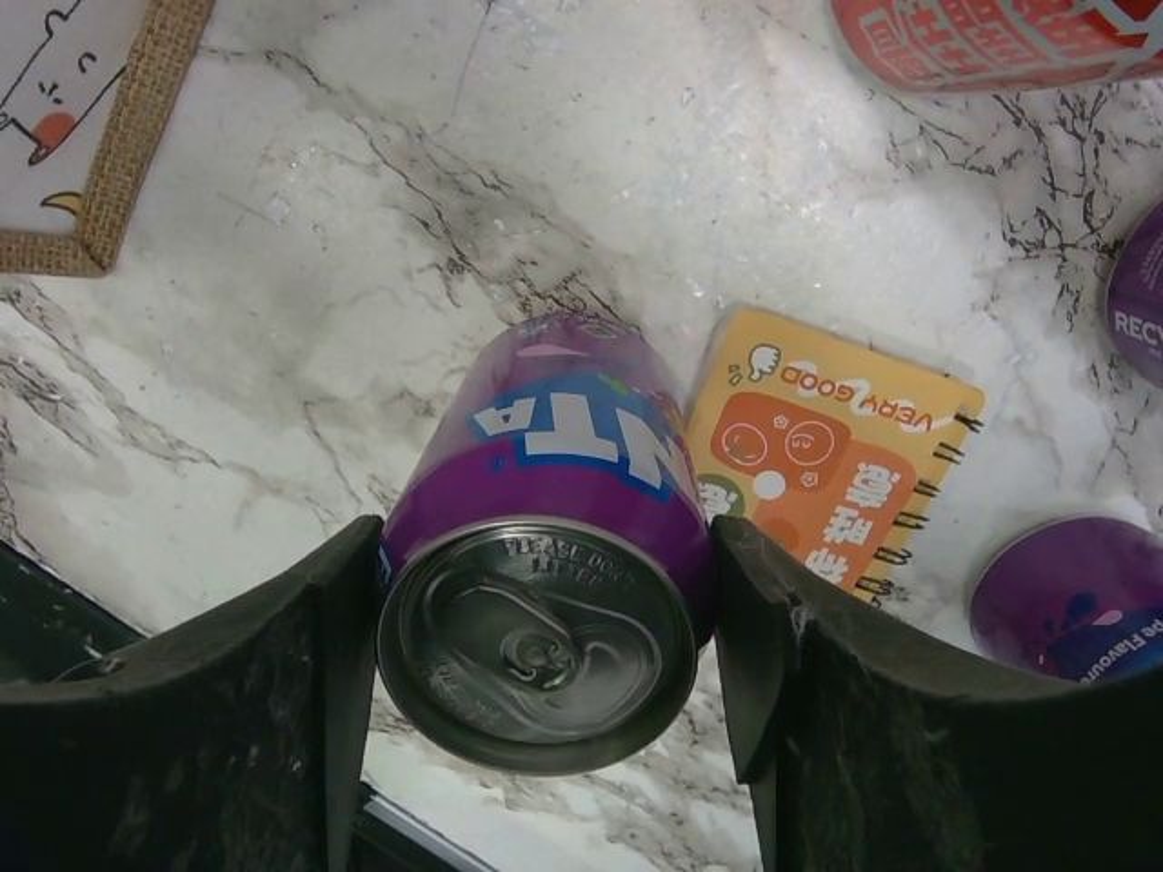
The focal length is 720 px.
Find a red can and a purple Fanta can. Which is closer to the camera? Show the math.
Red can: pixel (934, 46), depth ≈ 13.7 cm
Purple Fanta can: pixel (547, 576), depth ≈ 11.2 cm
Compare the depths: 11.2 < 13.7
Answer: purple Fanta can
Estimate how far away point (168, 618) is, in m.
0.261
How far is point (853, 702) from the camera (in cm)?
7.2
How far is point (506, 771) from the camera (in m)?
0.127
